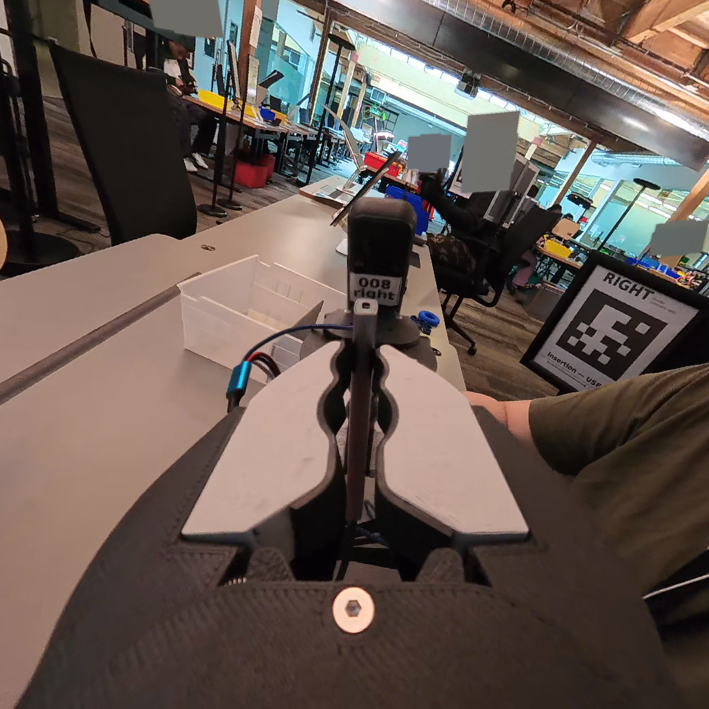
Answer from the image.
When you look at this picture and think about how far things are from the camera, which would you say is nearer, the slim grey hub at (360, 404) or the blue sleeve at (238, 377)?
the slim grey hub
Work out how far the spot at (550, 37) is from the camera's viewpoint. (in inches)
around 180.8 inches
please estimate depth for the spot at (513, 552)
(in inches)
around 2.3 inches
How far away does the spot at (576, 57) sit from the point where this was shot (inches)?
around 179.7 inches
